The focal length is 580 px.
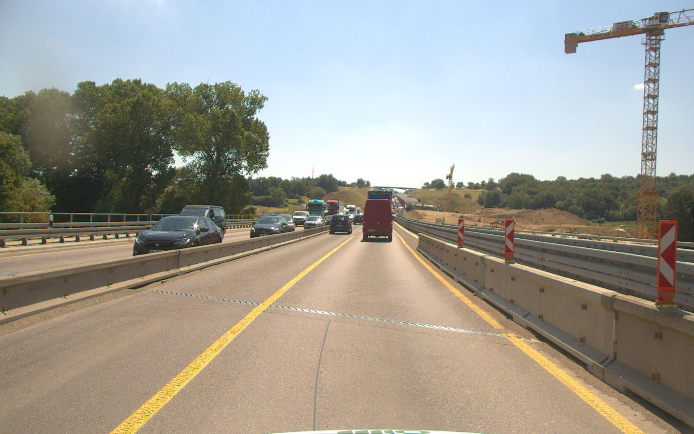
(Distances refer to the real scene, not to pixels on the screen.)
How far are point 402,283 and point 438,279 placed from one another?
1.33m

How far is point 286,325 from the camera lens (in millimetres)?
8176

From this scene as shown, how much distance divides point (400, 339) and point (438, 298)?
4.24m

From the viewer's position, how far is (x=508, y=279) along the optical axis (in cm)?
993

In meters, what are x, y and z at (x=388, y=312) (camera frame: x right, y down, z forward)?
(0.58, 1.53, 9.43)

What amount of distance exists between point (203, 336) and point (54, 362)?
5.85ft

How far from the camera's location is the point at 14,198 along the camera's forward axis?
73.7m

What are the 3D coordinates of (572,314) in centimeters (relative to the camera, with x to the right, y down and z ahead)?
(259, 113, 687)

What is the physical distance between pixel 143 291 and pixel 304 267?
664 cm

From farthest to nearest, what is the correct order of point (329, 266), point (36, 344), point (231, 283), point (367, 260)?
point (367, 260)
point (329, 266)
point (231, 283)
point (36, 344)

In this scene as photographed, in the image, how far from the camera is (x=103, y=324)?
7.90m

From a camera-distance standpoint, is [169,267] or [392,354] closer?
[392,354]

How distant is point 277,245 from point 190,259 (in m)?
12.6

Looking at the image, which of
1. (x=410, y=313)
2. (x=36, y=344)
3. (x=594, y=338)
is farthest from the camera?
(x=410, y=313)

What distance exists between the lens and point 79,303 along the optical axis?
30.2 ft

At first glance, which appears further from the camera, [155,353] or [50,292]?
[50,292]

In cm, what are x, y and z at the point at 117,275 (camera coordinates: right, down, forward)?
(-437, 110, 1086)

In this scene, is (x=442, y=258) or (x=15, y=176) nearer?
(x=442, y=258)

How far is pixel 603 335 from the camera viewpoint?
601 cm

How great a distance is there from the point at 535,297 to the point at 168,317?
531cm

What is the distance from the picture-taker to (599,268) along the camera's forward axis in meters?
8.72

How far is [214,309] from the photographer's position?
362 inches

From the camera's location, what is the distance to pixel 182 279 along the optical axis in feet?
44.7
